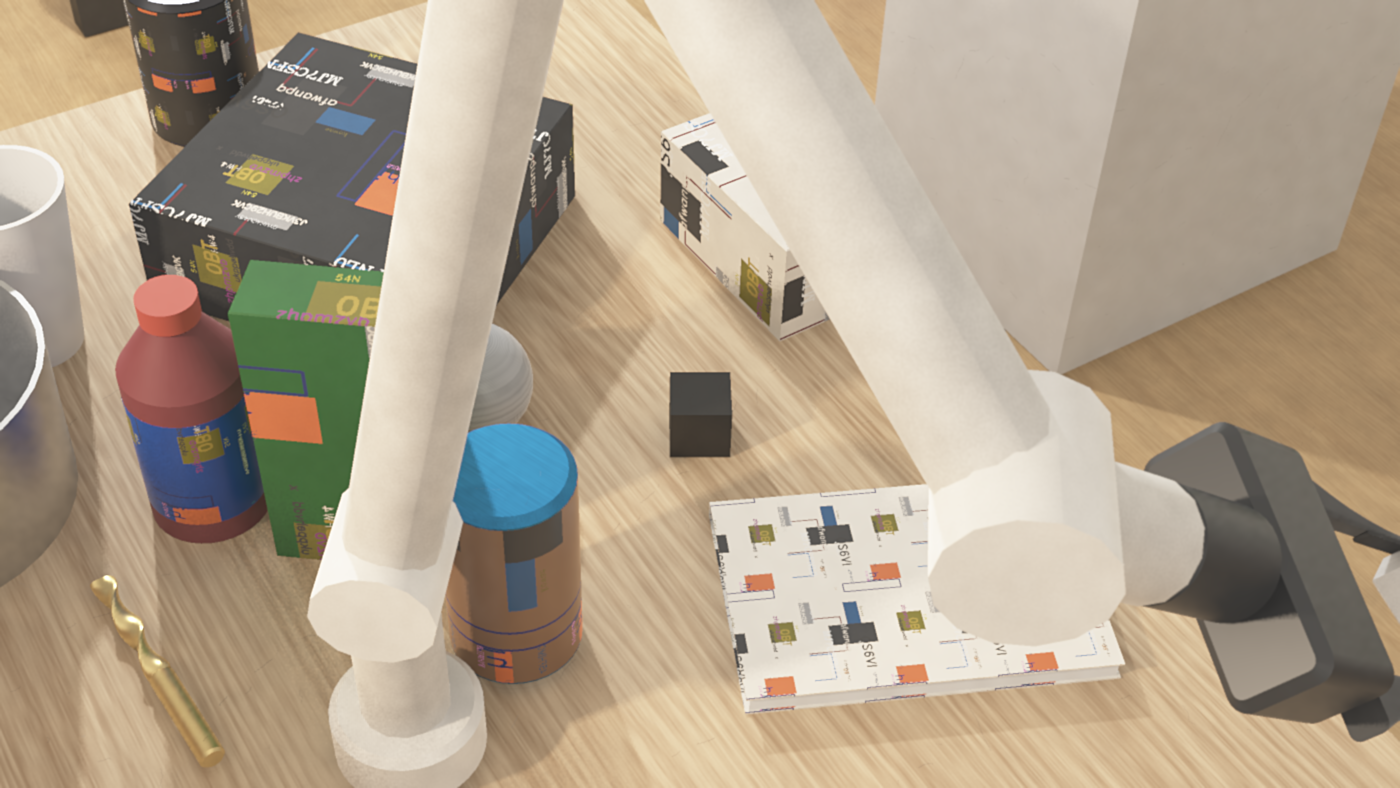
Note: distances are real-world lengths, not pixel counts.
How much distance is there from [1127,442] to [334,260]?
1.50 meters

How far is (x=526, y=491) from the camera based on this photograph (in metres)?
0.85

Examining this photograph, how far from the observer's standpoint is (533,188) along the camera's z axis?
1.12 meters

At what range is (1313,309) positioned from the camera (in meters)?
2.52

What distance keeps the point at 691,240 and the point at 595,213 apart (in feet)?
0.23

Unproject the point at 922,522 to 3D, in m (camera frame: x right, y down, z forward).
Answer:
(0.117, 0.067, 0.990)

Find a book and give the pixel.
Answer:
(862, 608)

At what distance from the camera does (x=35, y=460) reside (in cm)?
94.3

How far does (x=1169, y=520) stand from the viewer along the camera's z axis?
1.859ft

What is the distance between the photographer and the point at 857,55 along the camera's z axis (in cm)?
291.7

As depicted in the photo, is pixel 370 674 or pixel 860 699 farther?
pixel 860 699

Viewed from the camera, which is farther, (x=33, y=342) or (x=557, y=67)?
(x=557, y=67)

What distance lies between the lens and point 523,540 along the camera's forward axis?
847mm

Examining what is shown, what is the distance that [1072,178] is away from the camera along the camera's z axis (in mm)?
2231

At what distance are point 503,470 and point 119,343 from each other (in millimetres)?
342

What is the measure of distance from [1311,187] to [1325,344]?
8.12 inches

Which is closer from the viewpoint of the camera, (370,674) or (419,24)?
(370,674)

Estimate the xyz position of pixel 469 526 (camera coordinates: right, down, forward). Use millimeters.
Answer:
(-103, 59, 843)
